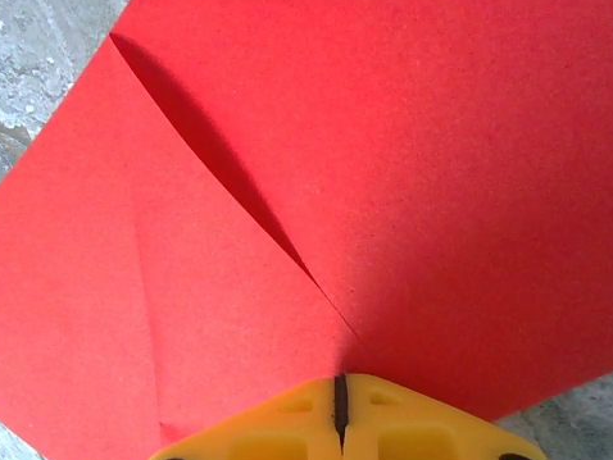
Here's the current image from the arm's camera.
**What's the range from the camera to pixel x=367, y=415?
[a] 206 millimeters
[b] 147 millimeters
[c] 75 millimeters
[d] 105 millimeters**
c

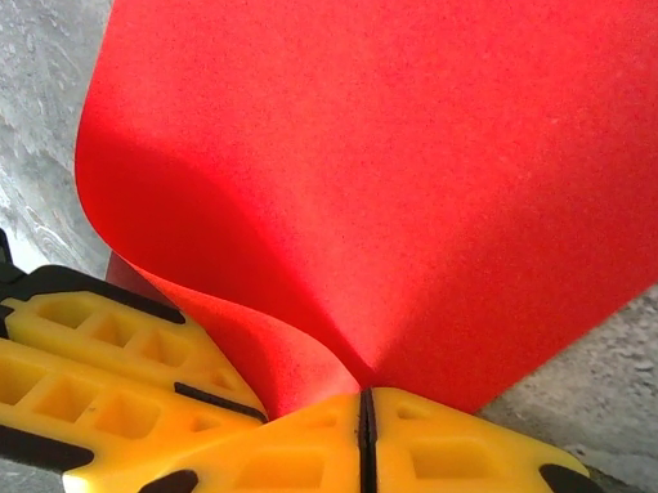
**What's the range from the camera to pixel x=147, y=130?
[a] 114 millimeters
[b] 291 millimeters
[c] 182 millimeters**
a

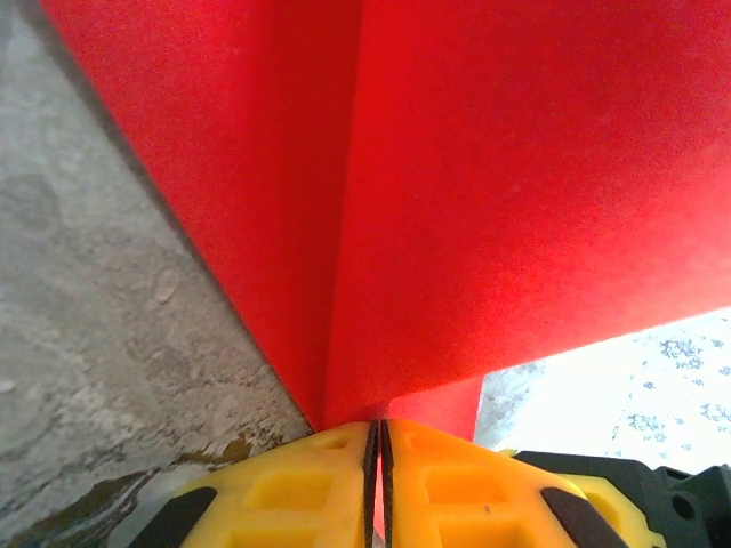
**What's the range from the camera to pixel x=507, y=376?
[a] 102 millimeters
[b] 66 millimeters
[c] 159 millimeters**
c

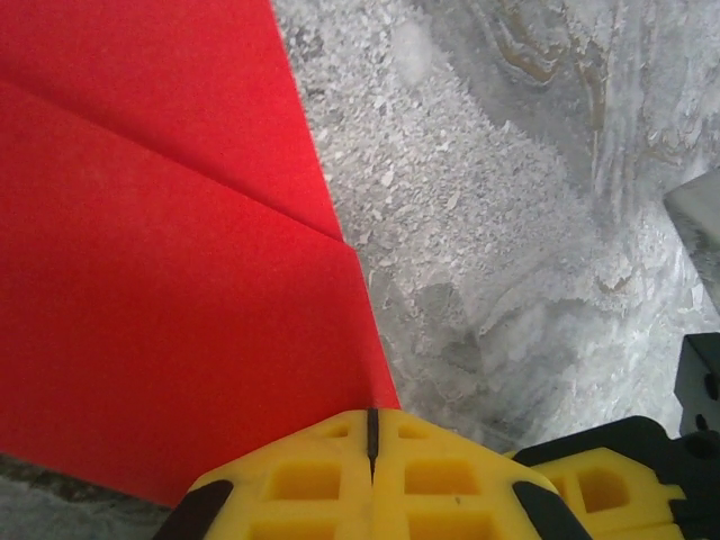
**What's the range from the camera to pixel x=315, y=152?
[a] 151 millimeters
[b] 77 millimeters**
b

